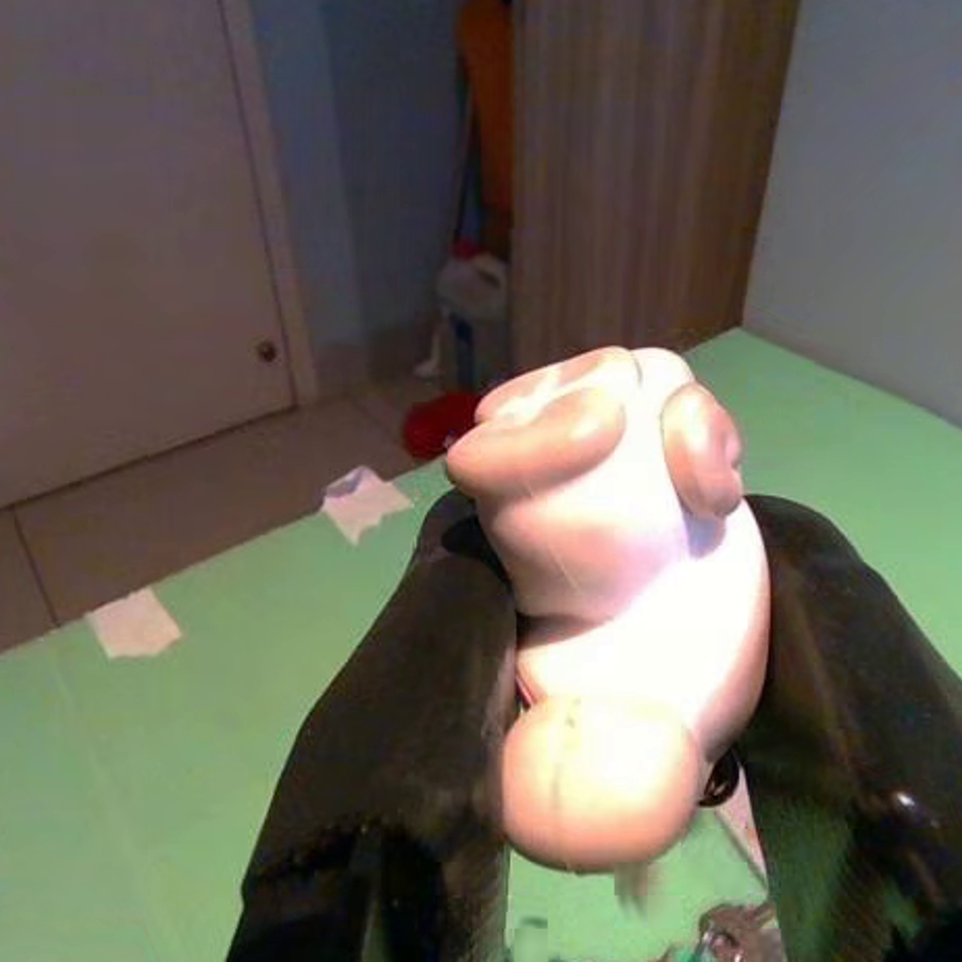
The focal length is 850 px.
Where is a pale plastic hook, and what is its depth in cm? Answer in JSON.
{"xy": [609, 652], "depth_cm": 7.2}
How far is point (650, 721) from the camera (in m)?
0.07
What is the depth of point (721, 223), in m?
0.81
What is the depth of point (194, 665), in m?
0.41
